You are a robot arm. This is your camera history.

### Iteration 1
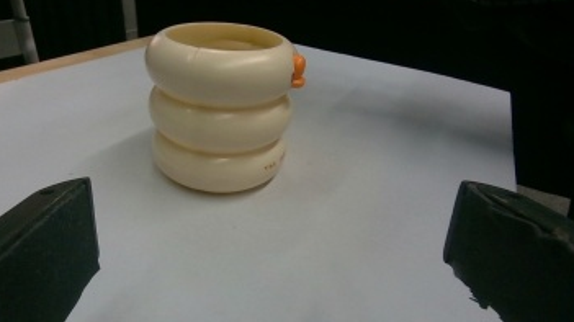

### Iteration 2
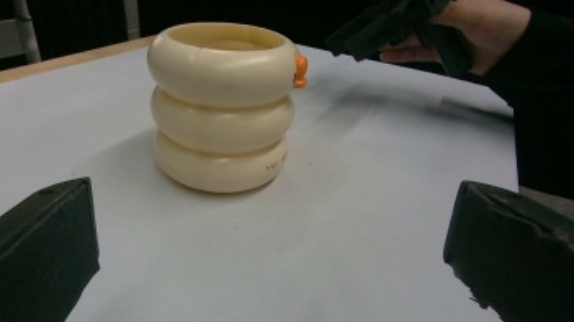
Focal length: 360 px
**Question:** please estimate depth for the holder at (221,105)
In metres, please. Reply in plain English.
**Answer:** Around 0.21 m.

